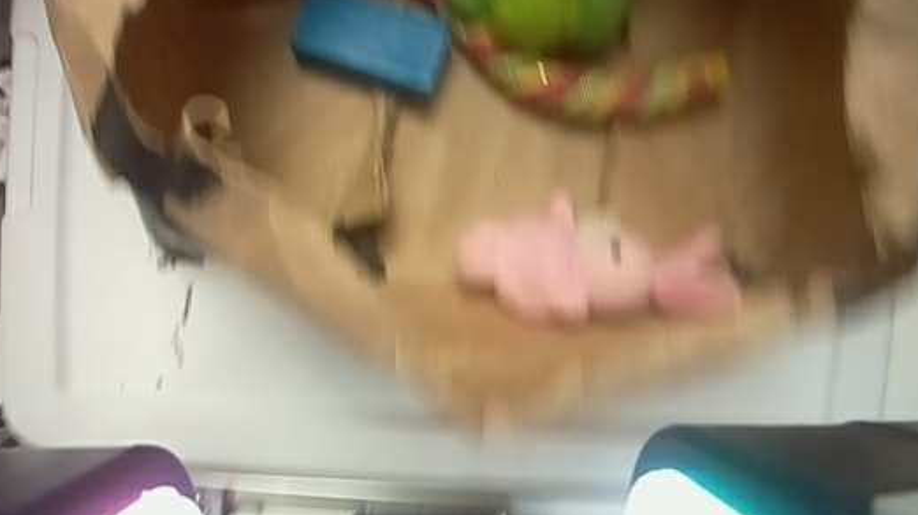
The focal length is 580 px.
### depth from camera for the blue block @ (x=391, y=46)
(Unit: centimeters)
That's 24.8 cm.

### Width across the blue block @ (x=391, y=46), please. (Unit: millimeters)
Close to 35 mm.

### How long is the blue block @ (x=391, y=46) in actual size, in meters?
0.065 m or so.

